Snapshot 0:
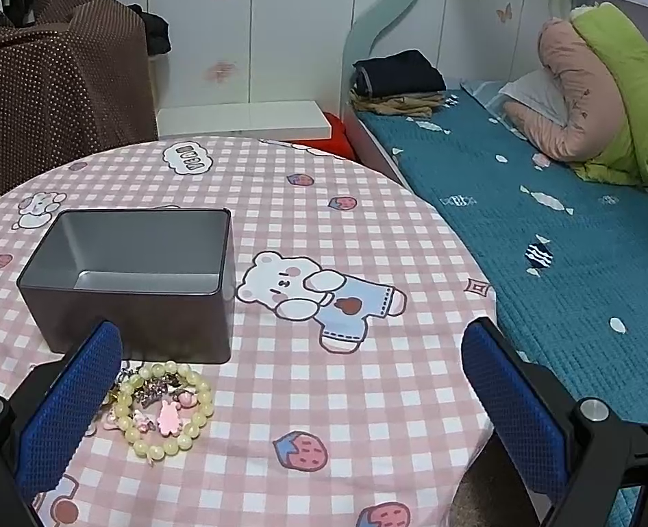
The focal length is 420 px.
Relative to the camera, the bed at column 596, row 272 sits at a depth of 83 centimetres.
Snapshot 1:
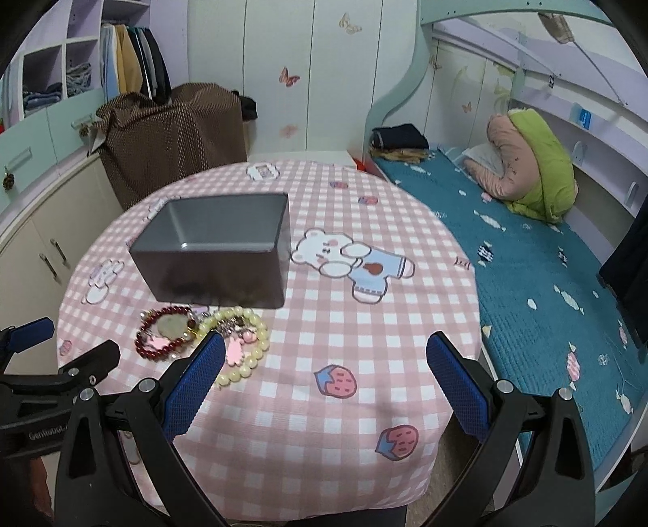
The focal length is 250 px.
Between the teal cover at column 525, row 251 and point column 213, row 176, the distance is 110 centimetres.
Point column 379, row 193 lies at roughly 40 centimetres from the camera.
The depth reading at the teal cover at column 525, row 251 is 77 centimetres.
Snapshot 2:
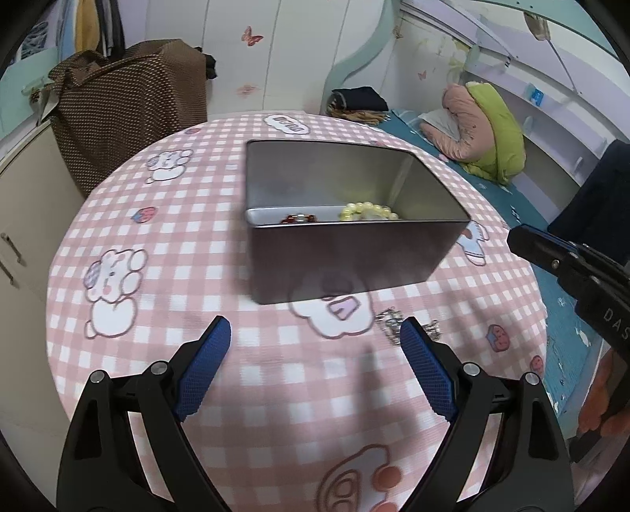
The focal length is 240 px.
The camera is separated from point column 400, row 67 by 123 centimetres.
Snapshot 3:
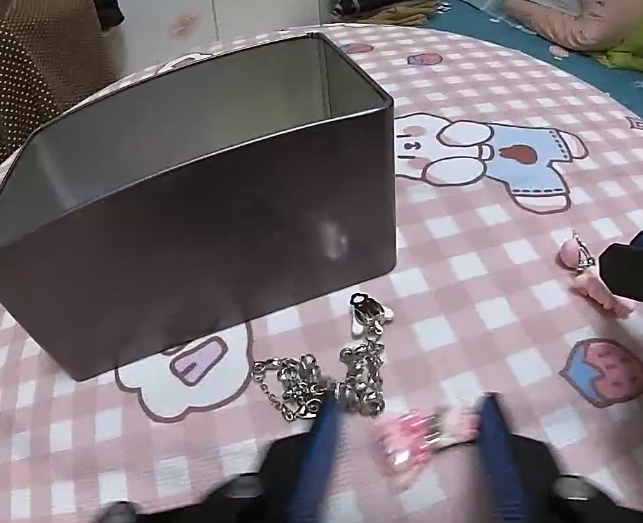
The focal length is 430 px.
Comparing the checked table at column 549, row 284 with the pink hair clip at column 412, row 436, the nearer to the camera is the pink hair clip.
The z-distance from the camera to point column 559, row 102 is 25 centimetres.
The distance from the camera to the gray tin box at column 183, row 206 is 12 centimetres.
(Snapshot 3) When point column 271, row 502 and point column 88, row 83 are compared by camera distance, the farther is point column 88, row 83.
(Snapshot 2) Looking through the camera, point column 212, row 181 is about 23 centimetres away.
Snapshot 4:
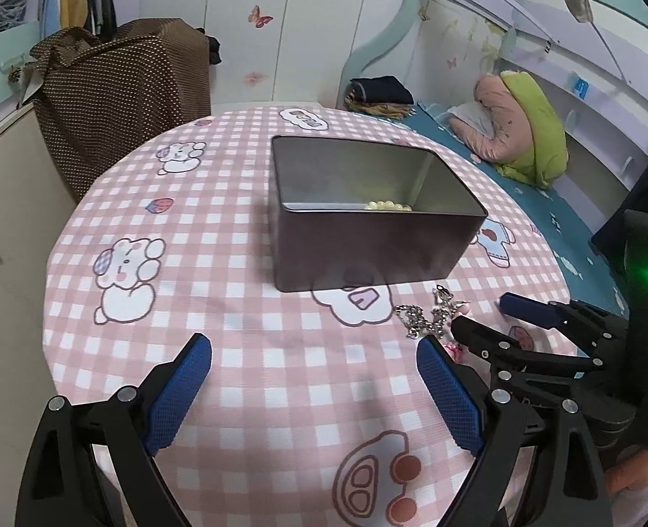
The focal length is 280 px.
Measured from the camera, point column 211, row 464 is 10 centimetres away.
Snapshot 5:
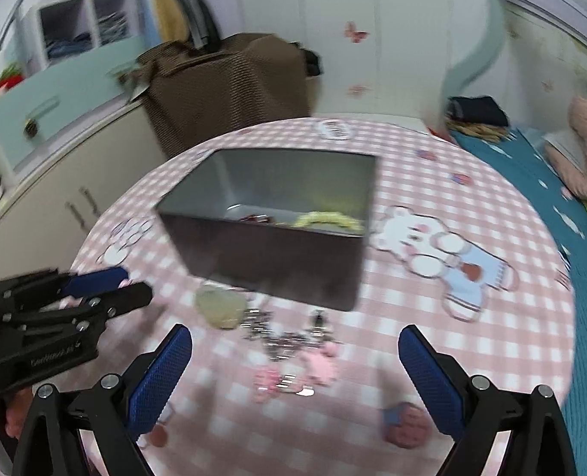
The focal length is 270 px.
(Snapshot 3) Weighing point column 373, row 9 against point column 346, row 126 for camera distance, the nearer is point column 346, row 126.
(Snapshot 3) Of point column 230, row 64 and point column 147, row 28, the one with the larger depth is point column 147, row 28.
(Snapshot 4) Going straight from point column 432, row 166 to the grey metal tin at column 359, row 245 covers 13 centimetres.
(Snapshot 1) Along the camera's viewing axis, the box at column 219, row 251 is 18 centimetres out.
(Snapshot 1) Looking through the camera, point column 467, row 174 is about 129 centimetres away.
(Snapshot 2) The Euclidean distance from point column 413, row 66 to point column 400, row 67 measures 12 centimetres.
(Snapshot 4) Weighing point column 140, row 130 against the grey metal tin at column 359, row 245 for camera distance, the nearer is the grey metal tin at column 359, row 245.
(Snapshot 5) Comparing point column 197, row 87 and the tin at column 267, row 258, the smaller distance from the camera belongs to the tin at column 267, row 258.
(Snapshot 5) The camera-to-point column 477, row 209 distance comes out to 23 centimetres.
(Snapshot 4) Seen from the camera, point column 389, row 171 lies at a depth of 24 centimetres.
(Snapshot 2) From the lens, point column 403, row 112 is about 146 centimetres away.
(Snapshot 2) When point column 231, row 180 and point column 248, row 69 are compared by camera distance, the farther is point column 248, row 69.
